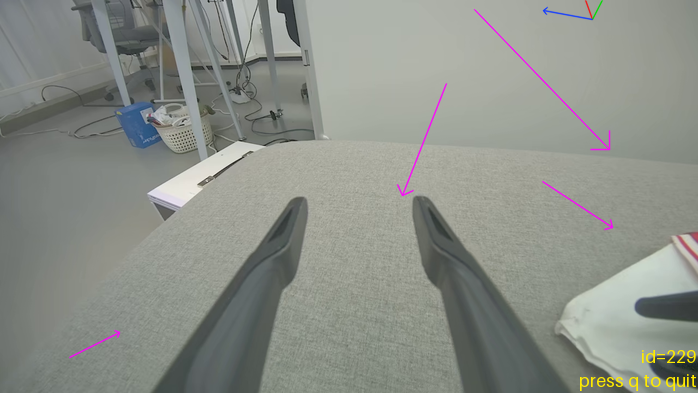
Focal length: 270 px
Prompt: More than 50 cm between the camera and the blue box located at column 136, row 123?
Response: Yes

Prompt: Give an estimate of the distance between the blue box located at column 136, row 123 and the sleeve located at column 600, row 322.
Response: 169.5 cm

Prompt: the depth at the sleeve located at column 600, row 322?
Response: 16.2 cm

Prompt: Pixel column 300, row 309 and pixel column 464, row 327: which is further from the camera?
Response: Pixel column 300, row 309

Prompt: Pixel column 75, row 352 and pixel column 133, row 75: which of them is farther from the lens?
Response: Pixel column 133, row 75

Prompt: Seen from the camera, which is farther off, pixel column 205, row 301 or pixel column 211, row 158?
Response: Pixel column 211, row 158

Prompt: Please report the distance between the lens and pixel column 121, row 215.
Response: 93.2 cm

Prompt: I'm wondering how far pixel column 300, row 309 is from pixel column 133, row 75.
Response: 274.1 cm

